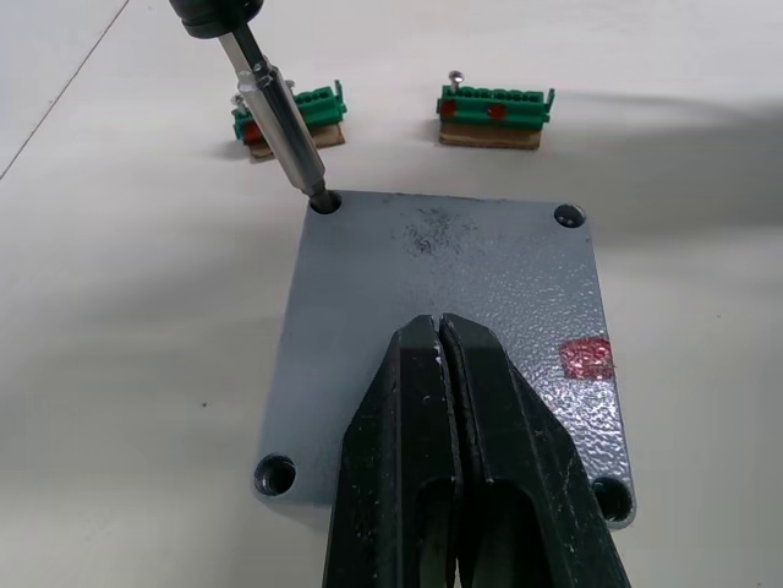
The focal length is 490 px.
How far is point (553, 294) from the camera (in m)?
0.107
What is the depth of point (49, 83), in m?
0.251
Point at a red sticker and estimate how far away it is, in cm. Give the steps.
Location: (585, 358)
Opposite edges: (560, 358), (612, 358)
Apparent size = 612 − 560 = 52 px
Actual size ≈ 1.1 cm
Depth = focal length × actual size ÷ apparent size = 490 × 1.1 ÷ 52 = 10.4 cm
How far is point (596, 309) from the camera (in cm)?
10.5
